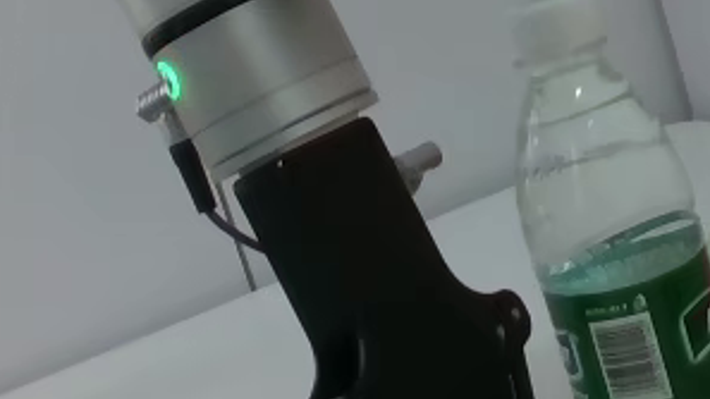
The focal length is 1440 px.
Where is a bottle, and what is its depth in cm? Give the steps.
Pixel: (606, 197)
Edges: (537, 270), (698, 227)
Apparent size = sqrt((698 - 537)**2 + (270 - 227)**2) = 167 px
Actual size ~ 5.7 cm
Distance = focal length * actual size / apparent size = 1440 * 5.7 / 167 = 49.1 cm
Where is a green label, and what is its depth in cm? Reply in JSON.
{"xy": [649, 357], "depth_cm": 47.9}
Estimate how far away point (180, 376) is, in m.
0.799
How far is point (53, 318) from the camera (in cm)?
89.3
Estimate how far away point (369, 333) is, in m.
0.406
